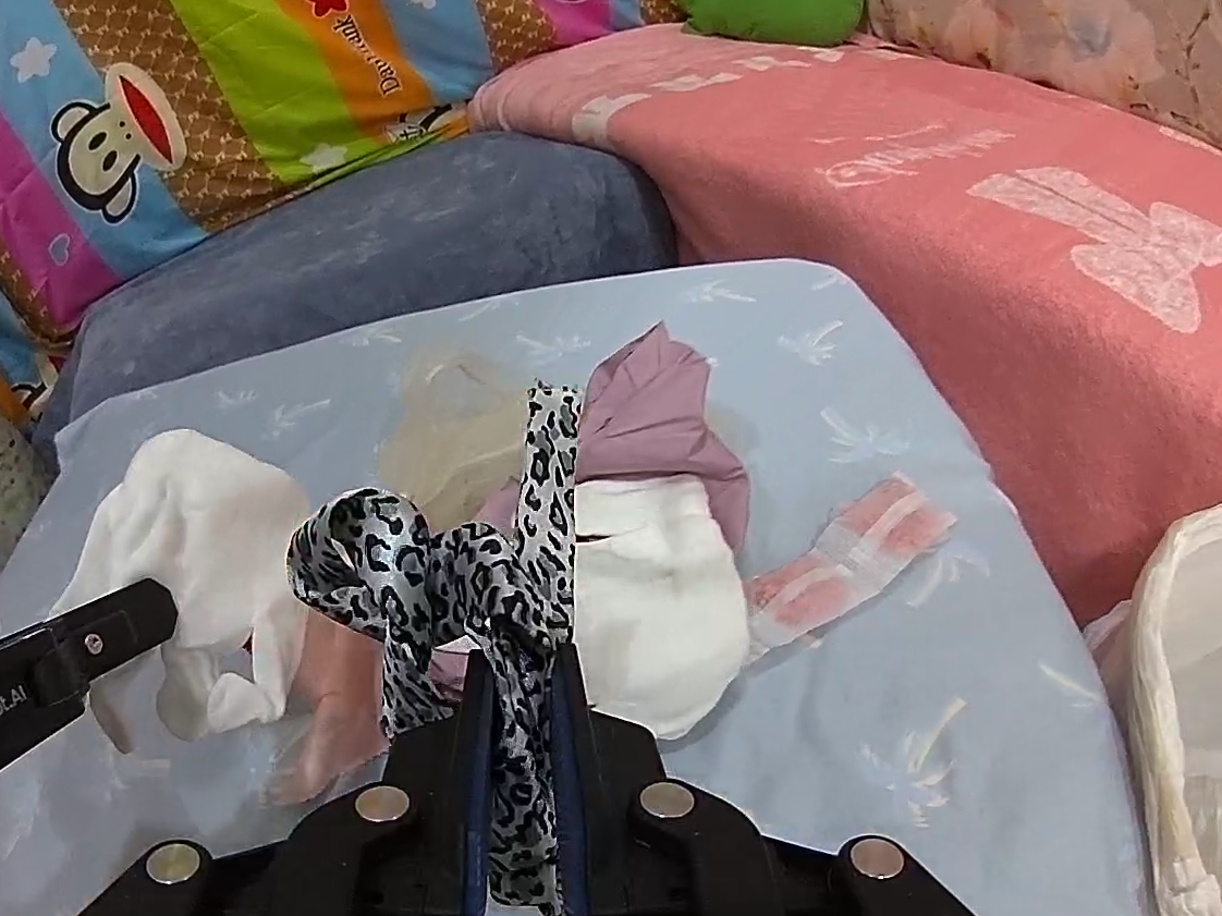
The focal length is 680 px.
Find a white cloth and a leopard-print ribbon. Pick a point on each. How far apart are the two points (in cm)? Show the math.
White cloth: at (661, 617), depth ≈ 22.0 cm
Leopard-print ribbon: at (365, 562), depth ≈ 12.9 cm
Difference across the image ≈ 8.1 cm
Depth difference = 22.0 − 12.9 = 9.1 cm
Total distance = √(difference across the image² + depth difference²) = √(8.1² + 9.1²) = 12.2 cm
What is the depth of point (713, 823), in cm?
7.3
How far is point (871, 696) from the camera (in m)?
0.221
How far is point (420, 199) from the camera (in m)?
0.770
